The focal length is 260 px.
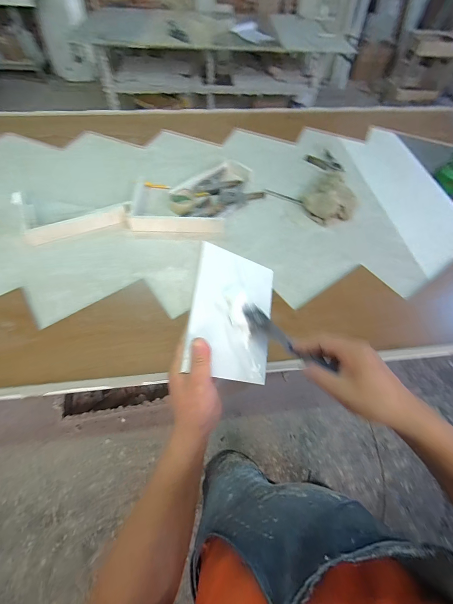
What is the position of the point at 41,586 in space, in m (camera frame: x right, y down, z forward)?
(-0.761, 1.171, 1.070)

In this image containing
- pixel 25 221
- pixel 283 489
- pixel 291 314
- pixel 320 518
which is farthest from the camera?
pixel 25 221

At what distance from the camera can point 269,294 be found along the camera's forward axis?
42.1 cm

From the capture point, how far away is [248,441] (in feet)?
4.385

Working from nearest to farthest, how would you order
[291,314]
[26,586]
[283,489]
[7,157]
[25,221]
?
[283,489] < [291,314] < [25,221] < [7,157] < [26,586]

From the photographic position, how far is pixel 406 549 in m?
0.216

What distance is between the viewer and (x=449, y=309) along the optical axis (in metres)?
0.951

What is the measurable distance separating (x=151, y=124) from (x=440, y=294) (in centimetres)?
146.0

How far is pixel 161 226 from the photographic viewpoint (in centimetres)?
81.8

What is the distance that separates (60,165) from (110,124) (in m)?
0.459

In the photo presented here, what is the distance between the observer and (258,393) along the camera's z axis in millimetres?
1446

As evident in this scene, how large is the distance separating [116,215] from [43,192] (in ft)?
1.059

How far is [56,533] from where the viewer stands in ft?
3.793

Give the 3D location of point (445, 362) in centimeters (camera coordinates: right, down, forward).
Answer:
(139.6, 38.6, 165.4)

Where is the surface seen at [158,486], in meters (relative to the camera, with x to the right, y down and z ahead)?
(-0.083, 0.225, 0.317)

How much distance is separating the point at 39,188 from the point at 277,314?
912mm

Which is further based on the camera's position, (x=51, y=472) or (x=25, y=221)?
(x=51, y=472)

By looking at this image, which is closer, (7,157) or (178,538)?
(178,538)

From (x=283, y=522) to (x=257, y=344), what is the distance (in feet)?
0.731

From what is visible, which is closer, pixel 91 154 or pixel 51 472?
pixel 91 154

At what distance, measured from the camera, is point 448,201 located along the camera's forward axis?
3.171 ft

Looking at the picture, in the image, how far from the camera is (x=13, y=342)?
65.6cm

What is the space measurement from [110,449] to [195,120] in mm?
1683
